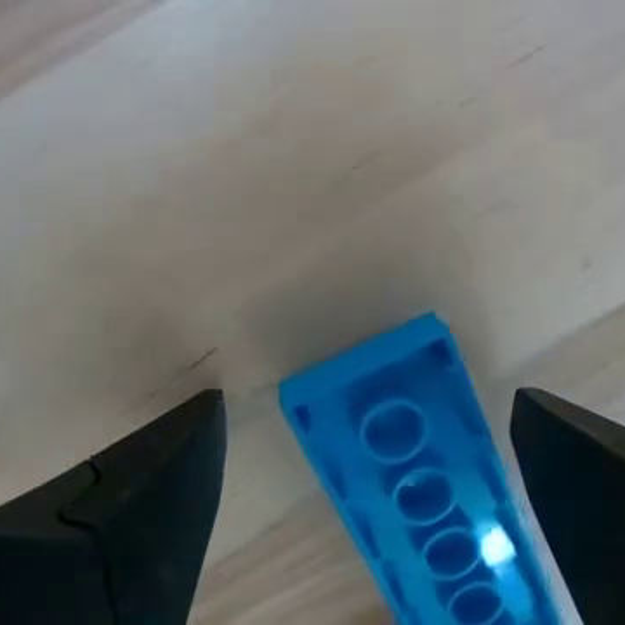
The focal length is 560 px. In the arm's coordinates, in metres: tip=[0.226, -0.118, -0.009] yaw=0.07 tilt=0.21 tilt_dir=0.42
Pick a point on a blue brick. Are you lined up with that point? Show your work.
Blue brick: pixel (415, 467)
Spot straight below the gripper: (380, 415)
Offset right in the image ≈ 0.005 m
Offset up in the image ≈ -0.008 m
Image right, in the arm's axes = (cos(yaw), sin(yaw)) = (cos(0.07), sin(0.07)) = (0.998, 0.070)
Image up, in the arm's axes = (-sin(yaw), cos(yaw)) = (-0.070, 0.998)
Move = offset right × image right + offset up × image up = 0.005 × (0.998, 0.070) + (-0.008) × (-0.070, 0.998) = (0.006, -0.008) m
Goal = tip + move = (0.226, -0.118) + (0.006, -0.008) = (0.232, -0.126) m
Distance to move = √(0.006² + (-0.008)²) = 0.010 m
Lined up (within 0.02 m)? 0.010 < 0.02, so yes
